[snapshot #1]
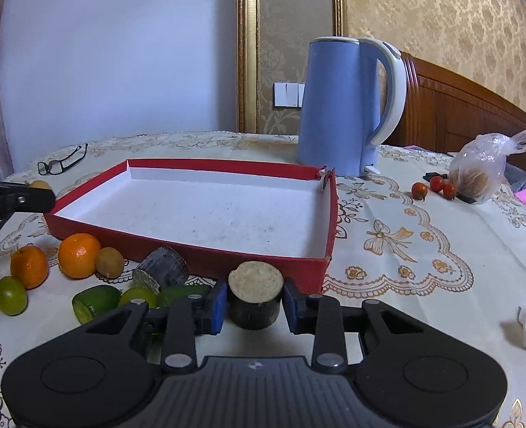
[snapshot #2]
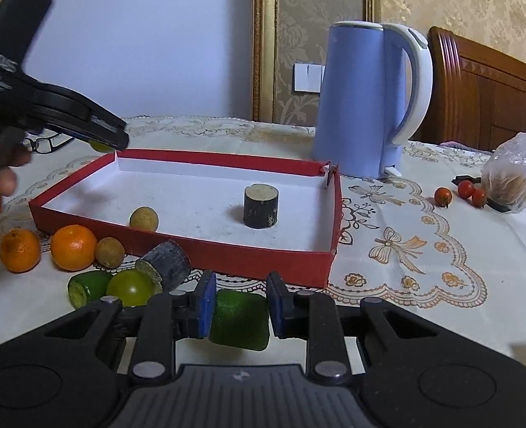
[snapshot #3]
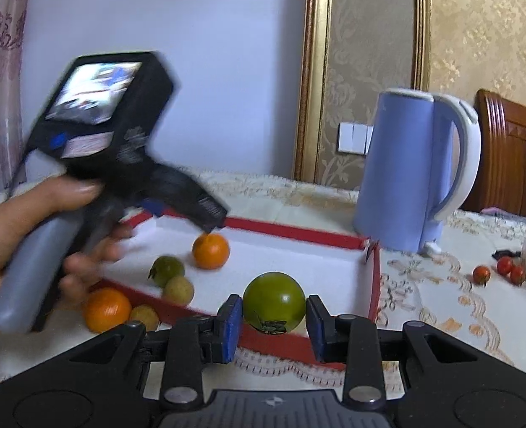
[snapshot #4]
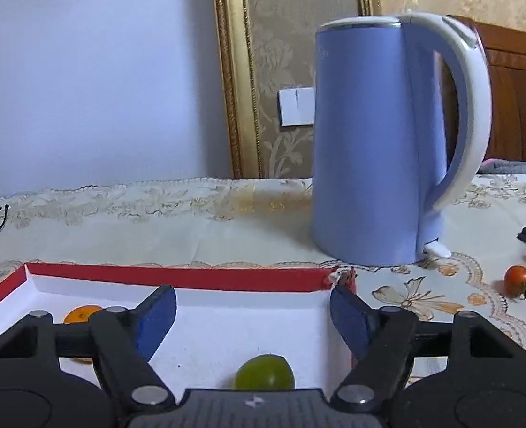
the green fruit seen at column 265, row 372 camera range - 160 mm.
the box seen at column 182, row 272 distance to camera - 279 mm.
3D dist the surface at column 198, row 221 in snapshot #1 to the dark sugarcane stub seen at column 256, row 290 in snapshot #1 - 159 mm.
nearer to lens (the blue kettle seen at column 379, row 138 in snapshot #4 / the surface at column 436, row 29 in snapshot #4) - The surface at column 436, row 29 in snapshot #4.
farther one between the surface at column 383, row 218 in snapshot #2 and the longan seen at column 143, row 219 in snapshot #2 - The surface at column 383, row 218 in snapshot #2.
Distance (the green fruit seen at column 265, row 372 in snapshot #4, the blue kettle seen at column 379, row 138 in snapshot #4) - 213 mm.
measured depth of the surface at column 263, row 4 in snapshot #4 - 726 mm.
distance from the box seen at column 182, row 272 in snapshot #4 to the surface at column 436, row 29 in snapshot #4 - 282 mm.
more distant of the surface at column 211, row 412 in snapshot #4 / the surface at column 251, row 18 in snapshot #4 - The surface at column 251, row 18 in snapshot #4.
